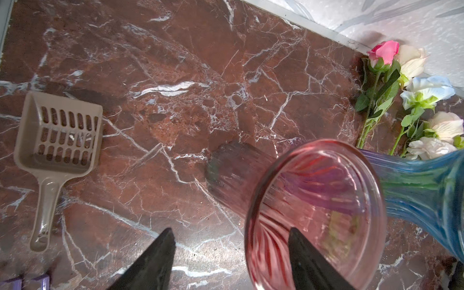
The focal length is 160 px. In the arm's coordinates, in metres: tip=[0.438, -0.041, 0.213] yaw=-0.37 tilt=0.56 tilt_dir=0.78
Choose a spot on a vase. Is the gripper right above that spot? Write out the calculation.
Vase: pixel (423, 185)
Where the gripper would land: (200, 179)
Offset right in the image ~ 0.189 m
Offset up in the image ~ 0.016 m, after correcting for the viewing angle (in raw pixels, the point is below the landing spot)
Image right, in the arm's axes = (cos(yaw), sin(yaw)) = (cos(-0.37), sin(-0.37)) = (0.932, -0.362)
Image up, in the arm's axes = (-sin(yaw), cos(yaw)) = (0.362, 0.932)
Move = offset right * image right + offset up * image up = 0.189 * (0.932, -0.362) + 0.016 * (0.362, 0.932) = (0.182, -0.054) m
Target = tip + move = (0.438, -0.041) + (0.182, -0.054) = (0.620, -0.095) m
Length of the move = sqrt(0.182**2 + (-0.054)**2) = 0.190 m
Lined up (within 0.02 m)? 0.190 >= 0.02, so no
